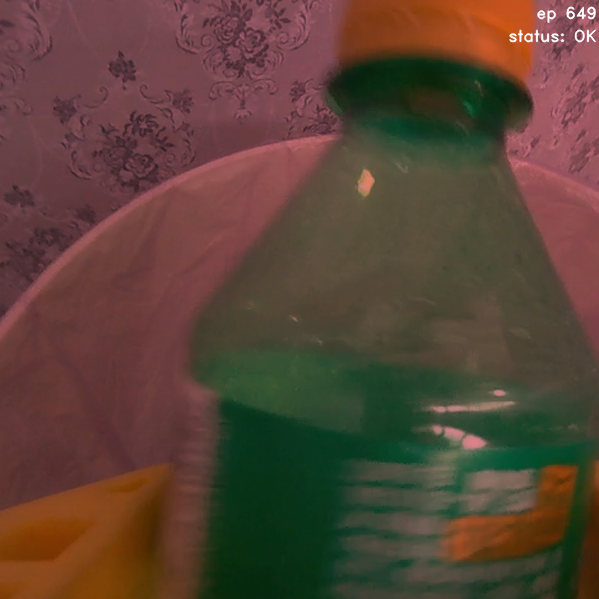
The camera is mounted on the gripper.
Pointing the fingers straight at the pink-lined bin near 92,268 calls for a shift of 8 centimetres to the left and 2 centimetres up.
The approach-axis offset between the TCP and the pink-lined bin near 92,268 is 6 centimetres.
